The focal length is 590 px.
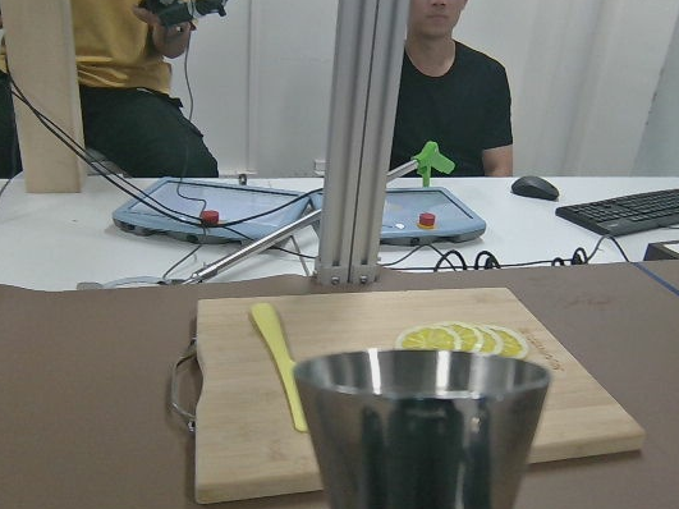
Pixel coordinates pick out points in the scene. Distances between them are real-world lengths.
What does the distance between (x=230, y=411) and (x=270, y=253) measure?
552 mm

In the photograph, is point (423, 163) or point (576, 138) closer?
point (423, 163)

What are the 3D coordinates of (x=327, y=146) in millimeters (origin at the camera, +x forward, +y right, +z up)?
(592, -11, 107)

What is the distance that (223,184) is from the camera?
1167 millimetres

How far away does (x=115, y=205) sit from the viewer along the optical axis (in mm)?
1117

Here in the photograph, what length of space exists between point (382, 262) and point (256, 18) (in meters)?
1.70

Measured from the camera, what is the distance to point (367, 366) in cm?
13.7

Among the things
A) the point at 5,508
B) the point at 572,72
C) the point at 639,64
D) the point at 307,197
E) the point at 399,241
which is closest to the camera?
the point at 5,508

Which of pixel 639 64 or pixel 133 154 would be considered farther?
pixel 639 64

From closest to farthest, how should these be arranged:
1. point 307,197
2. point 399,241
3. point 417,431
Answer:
1. point 417,431
2. point 399,241
3. point 307,197

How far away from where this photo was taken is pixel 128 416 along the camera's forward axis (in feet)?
1.47

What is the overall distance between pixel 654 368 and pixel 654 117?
1953mm

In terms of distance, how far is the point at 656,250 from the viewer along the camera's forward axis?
939mm

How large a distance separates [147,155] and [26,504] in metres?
1.11

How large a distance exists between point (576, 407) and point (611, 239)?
77.5 cm

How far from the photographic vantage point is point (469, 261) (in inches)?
39.17

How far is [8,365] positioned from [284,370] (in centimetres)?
22.7

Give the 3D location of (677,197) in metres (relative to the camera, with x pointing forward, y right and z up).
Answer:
(1.368, 0.793, 0.134)

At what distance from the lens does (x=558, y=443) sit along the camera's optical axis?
42.5 centimetres

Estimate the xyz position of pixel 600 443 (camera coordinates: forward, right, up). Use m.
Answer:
(0.434, 0.194, -0.141)

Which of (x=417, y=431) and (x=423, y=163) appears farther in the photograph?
(x=423, y=163)

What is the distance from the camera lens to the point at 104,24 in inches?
57.35

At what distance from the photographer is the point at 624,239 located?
1.15 m
